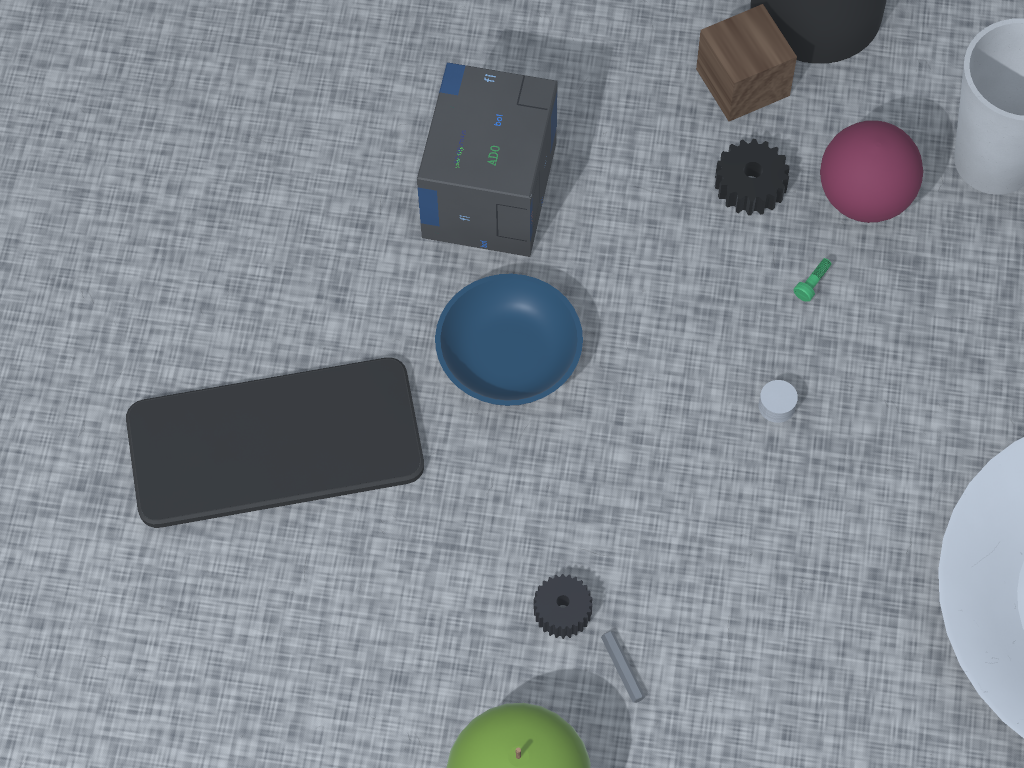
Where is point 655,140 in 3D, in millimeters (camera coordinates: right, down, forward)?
(83, -140, 1350)

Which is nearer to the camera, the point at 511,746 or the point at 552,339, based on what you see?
the point at 511,746

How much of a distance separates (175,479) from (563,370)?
21.6 cm

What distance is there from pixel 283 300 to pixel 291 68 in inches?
6.05

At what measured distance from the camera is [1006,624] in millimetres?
1212

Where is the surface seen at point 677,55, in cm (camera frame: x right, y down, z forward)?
(9.7, -19.3, 137.6)

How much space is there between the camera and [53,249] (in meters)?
1.32

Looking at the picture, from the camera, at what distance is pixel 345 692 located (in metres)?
1.21

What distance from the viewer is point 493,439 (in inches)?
49.94

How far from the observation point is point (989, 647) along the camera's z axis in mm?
1200

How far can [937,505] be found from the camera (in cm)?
125.0

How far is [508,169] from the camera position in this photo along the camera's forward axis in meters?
1.27

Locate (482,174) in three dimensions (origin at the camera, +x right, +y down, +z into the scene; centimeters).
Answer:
(-1.6, -11.3, 126.4)

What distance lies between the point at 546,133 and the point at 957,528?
1.006 ft

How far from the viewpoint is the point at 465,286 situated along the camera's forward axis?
1.29m

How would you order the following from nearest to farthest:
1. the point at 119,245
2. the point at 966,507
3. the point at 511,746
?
1. the point at 511,746
2. the point at 966,507
3. the point at 119,245

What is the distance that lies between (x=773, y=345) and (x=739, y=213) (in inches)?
3.35

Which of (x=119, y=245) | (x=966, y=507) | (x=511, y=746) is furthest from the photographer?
(x=119, y=245)

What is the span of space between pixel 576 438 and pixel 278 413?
6.36 inches

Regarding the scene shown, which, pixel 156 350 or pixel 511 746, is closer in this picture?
pixel 511 746

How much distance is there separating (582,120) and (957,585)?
35.0 centimetres

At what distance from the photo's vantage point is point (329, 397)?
4.170 feet
